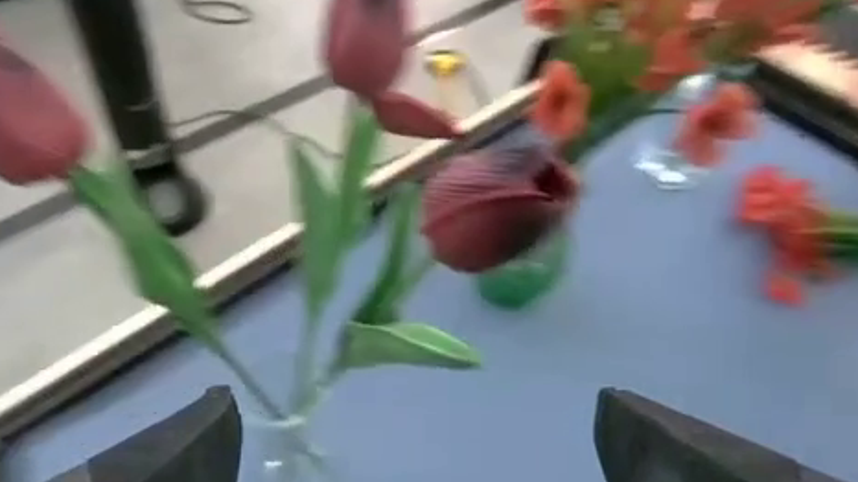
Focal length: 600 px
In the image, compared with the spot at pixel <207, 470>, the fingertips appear higher.
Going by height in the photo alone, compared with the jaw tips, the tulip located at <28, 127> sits higher.
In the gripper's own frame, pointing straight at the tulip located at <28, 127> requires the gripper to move up.
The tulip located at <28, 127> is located 137mm from the end effector's fingertips.
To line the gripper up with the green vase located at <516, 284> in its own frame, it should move 108mm right and 89mm down.
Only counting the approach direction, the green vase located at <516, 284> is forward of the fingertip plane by 361mm.
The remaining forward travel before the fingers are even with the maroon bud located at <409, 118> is 140mm.
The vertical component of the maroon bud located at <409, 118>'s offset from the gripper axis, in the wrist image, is 46mm up.
